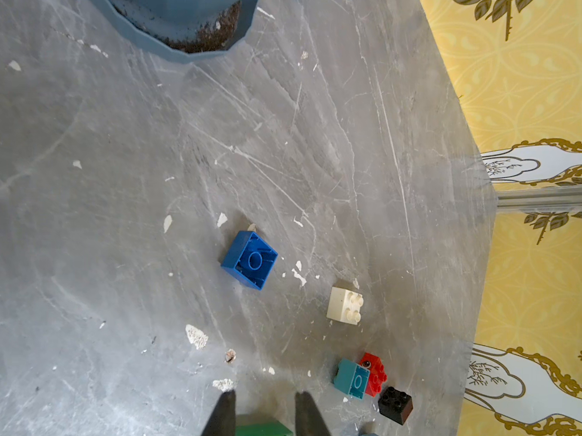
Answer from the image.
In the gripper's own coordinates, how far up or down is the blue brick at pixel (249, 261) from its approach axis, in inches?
0.9 inches down
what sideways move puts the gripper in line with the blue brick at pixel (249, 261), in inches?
0.4 inches to the left
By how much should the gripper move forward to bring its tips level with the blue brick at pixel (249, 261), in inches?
Approx. 5.3 inches
